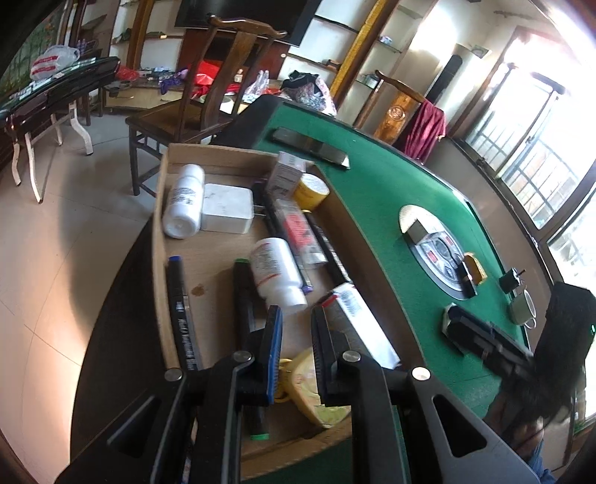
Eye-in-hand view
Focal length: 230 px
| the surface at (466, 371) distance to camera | 234 mm |
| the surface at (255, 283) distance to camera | 179 mm |
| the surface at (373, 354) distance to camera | 172 mm |
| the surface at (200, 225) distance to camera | 198 mm |
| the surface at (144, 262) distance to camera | 178 mm |
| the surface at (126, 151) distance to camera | 1211 mm |
